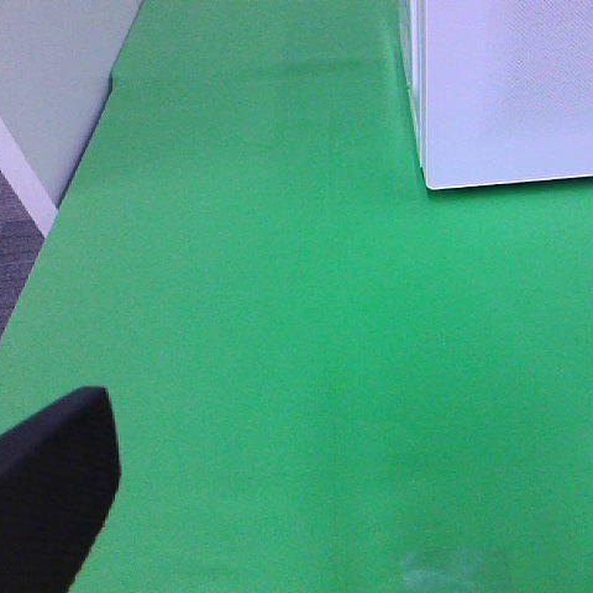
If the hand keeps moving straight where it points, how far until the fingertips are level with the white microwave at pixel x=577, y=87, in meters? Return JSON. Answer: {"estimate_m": 0.393}
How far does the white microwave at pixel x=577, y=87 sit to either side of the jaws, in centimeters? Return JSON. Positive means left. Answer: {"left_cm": -17.2}
